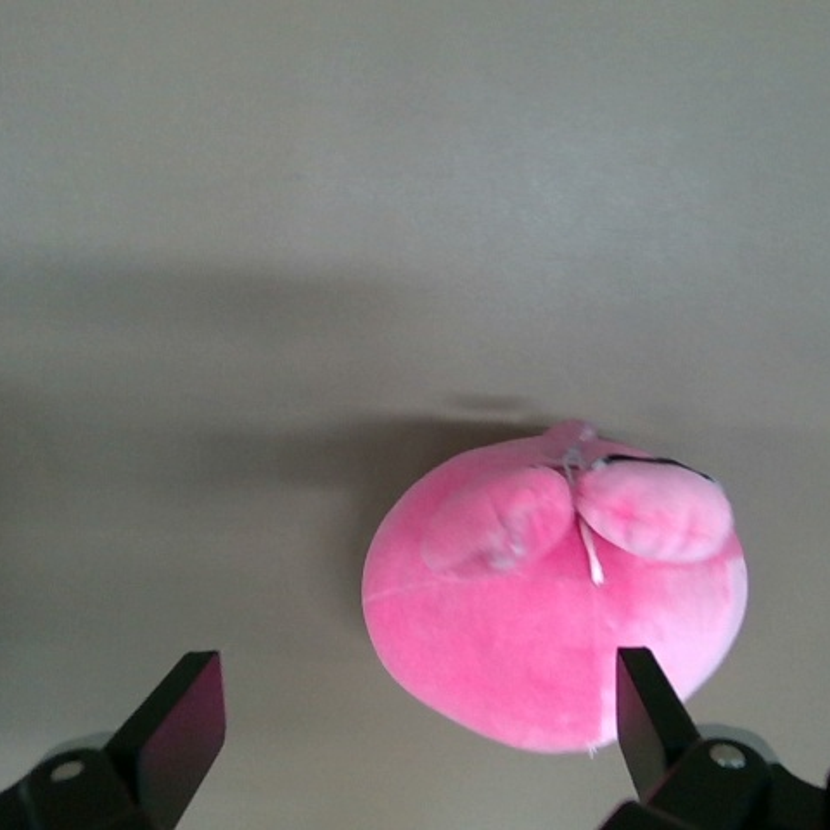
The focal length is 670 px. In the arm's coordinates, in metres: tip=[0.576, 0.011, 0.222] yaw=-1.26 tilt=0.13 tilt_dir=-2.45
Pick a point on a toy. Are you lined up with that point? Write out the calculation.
Toy: at (547, 552)
Spot straight below the gripper: (420, 530)
Gap right in the picture ≈ 0.046 m
Gap up in the picture ≈ -0.011 m
Picture right, in the arm's axes = (cos(yaw), sin(yaw)) = (cos(-1.26), sin(-1.26)) = (0.306, -0.952)
Picture up, in the arm's axes = (-sin(yaw), cos(yaw)) = (0.952, 0.306)
Move = gap right · picture right + gap up · picture up = 0.046 · (0.306, -0.952) + (-0.011) · (0.952, 0.306) = (0.004, -0.047) m
Goal = tip + move = (0.576, 0.011) + (0.004, -0.047) = (0.580, -0.036) m
Distance to move = √(0.004² + (-0.047)²) = 0.047 m
Lined up (within 0.02 m)? 0.047 ≥ 0.02, so no
